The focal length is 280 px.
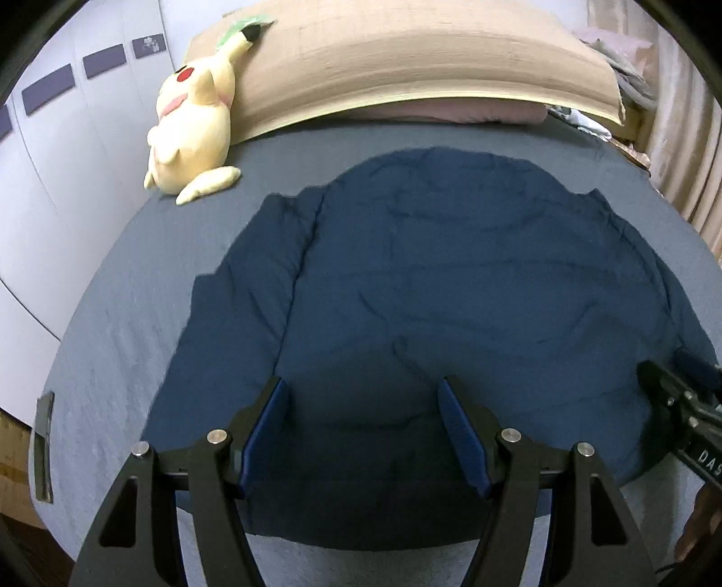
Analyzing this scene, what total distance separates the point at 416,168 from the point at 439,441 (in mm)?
230

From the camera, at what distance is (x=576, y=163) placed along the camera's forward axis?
37.9cm

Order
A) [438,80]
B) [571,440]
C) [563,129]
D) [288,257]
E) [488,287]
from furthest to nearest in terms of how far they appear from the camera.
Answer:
1. [563,129]
2. [438,80]
3. [288,257]
4. [488,287]
5. [571,440]

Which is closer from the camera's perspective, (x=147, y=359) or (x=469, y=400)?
(x=469, y=400)

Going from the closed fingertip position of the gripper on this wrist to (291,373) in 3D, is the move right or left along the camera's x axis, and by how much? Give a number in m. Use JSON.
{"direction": "left", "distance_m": 0.033}

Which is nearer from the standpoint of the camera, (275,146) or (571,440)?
(571,440)

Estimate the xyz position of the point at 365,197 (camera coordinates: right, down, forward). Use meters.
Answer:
(0.004, -0.094, 0.225)

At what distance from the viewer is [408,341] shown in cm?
13.4

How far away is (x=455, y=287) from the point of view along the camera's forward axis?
0.154m

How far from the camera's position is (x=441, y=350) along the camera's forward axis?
0.422 feet

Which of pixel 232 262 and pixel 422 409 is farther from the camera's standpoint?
pixel 232 262

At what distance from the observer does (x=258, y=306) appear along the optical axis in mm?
163

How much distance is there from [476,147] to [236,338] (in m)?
0.480

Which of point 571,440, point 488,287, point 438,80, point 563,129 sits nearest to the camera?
point 571,440

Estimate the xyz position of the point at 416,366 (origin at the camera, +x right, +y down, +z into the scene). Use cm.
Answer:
(2.6, 2.8, 12.5)

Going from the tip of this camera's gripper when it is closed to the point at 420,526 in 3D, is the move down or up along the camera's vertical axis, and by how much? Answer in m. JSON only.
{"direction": "down", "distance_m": 0.051}

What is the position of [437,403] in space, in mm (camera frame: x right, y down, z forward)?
(33, 42, 113)

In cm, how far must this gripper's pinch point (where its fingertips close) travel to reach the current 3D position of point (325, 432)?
3.1

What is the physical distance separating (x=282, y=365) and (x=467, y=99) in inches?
24.04

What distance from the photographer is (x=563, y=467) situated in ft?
0.183

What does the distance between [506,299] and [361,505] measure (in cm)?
12.9

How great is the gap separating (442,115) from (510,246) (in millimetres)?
489

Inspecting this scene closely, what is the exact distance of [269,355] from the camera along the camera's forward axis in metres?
0.141

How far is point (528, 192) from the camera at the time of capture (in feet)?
0.679

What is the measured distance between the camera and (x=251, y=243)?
208mm

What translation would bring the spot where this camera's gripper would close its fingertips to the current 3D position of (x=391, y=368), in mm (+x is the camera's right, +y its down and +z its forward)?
(15, -6, -5)

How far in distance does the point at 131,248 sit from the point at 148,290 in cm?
14.9
